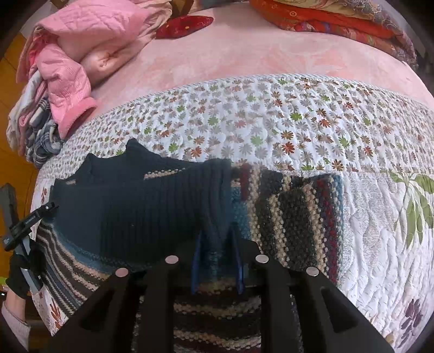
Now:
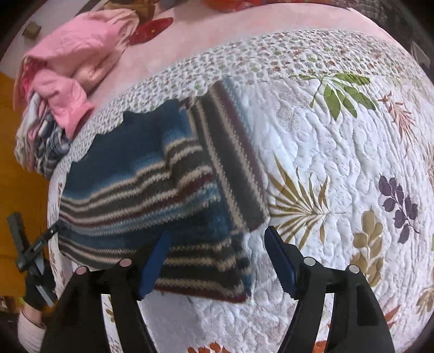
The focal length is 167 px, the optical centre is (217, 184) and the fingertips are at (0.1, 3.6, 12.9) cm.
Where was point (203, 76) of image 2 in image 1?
[265, 123]
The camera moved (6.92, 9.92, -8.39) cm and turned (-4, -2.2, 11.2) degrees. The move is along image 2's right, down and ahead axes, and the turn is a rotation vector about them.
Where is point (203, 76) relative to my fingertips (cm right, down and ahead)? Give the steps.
Same point in image 1: (265, 123)
Lens distortion: too large to triangulate
Estimated depth: about 24.8 cm
Right of the camera: about -2.4 cm
Down from the camera: about -18.9 cm
Offset = (right, down, depth) - fingertips = (-2.4, -18.9, 24.8) - (0.1, 3.6, 12.9) = (-2.5, -22.5, 11.9) cm
Between the fingers? no
